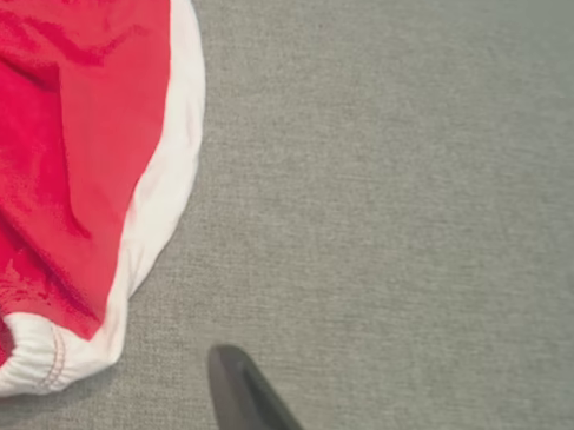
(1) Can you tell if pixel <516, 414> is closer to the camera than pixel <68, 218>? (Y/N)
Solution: N
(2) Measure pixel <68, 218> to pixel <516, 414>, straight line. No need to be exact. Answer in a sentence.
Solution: It comes to 6 inches.
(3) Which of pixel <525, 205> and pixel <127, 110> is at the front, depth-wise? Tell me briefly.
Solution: Closer: pixel <127, 110>
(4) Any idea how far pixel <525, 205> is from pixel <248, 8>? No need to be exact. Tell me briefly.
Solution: About 6 inches, straight-line.
